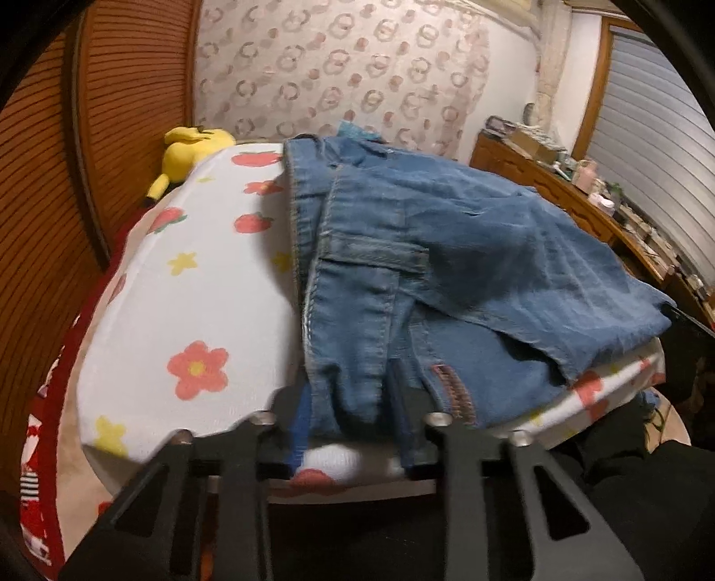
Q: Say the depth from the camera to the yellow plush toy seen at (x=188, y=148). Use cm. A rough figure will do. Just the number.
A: 63
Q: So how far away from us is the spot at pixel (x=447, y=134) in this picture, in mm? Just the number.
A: 1676
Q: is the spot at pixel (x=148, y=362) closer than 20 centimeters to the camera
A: yes
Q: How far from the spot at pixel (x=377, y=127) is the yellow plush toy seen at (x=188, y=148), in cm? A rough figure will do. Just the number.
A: 143
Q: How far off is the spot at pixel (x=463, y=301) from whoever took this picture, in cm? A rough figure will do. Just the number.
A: 16
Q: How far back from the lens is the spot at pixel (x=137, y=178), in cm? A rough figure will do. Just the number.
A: 55
